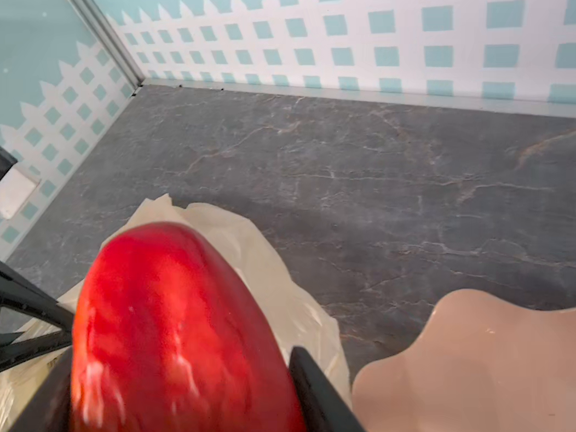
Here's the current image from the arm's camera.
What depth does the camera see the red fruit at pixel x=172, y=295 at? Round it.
8 cm.
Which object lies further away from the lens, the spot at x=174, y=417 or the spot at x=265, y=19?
The spot at x=265, y=19.
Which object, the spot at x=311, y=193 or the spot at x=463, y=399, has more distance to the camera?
The spot at x=311, y=193.
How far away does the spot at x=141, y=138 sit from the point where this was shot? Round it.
68 cm.
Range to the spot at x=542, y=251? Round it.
40 cm.
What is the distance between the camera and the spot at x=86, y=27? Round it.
70 cm.
